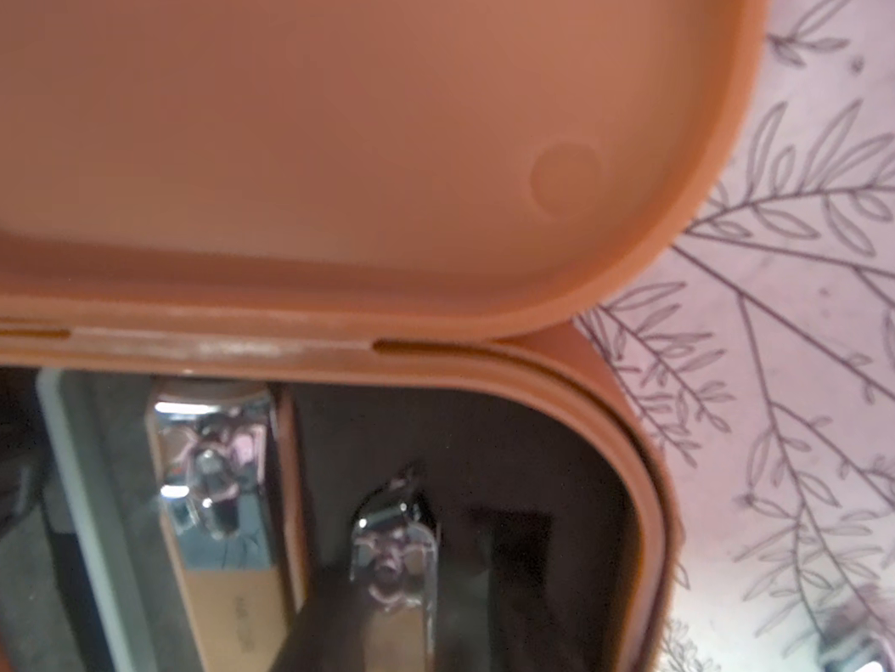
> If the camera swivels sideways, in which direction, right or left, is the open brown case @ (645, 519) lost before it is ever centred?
Left.
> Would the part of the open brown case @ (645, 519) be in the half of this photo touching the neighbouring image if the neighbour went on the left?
No.
